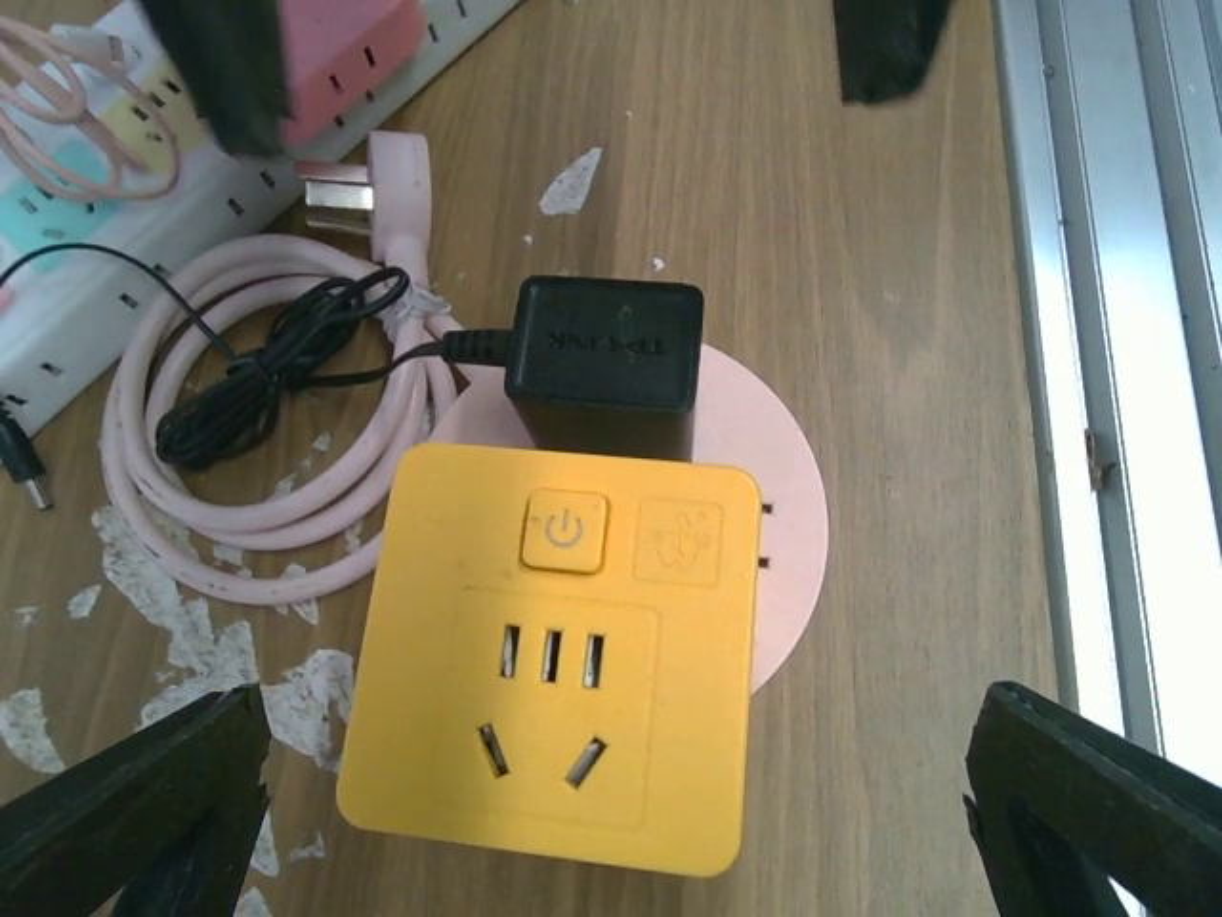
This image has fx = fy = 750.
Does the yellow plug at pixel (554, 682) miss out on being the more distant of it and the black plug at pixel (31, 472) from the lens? yes
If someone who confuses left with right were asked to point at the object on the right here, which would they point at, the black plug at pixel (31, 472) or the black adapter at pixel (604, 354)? the black plug
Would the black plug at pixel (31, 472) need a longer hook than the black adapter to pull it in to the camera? yes
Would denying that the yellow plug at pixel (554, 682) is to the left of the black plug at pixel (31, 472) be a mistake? no
